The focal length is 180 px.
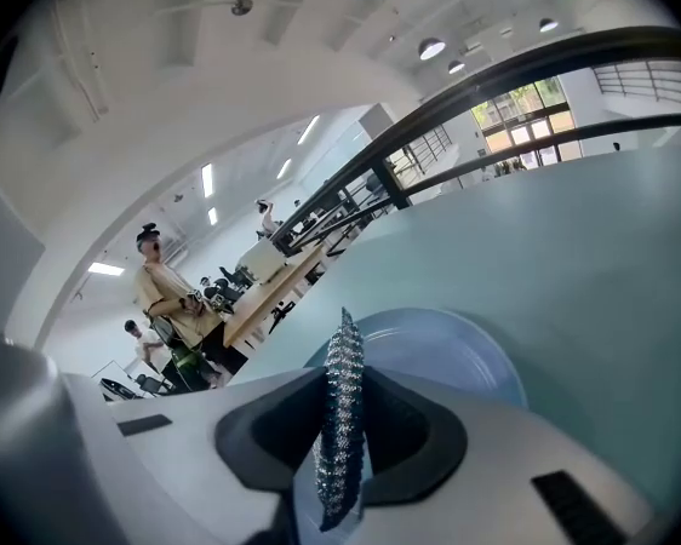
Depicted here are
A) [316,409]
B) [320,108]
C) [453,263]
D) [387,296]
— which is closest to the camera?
[316,409]

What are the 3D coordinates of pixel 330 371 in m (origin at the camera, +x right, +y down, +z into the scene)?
(-0.006, 0.054, 0.093)

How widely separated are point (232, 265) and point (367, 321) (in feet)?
20.423

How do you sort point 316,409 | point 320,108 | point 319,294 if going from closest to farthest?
point 316,409, point 319,294, point 320,108

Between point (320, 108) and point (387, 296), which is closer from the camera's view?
point (387, 296)

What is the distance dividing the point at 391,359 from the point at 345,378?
0.434 feet

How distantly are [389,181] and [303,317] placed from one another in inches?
24.47

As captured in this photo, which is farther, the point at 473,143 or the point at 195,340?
the point at 473,143

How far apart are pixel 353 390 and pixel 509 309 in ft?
0.611

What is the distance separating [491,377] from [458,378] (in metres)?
0.032

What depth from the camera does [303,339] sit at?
377mm

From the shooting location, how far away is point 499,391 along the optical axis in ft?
0.307

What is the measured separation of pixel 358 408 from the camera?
0.264 ft

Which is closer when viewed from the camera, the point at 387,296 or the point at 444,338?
the point at 444,338

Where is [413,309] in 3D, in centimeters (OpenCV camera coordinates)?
(8.5, 4.3, 20.1)

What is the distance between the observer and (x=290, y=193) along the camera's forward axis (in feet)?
20.170

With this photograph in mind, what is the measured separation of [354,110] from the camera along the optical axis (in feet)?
13.234

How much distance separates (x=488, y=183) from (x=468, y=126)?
260.59 inches

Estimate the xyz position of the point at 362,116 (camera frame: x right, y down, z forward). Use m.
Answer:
(0.582, -4.193, 4.073)

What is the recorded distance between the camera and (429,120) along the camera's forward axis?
1.467 feet

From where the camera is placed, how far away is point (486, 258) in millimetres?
224

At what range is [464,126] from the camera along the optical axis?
411.6 cm

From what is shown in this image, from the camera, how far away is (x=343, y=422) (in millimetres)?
76
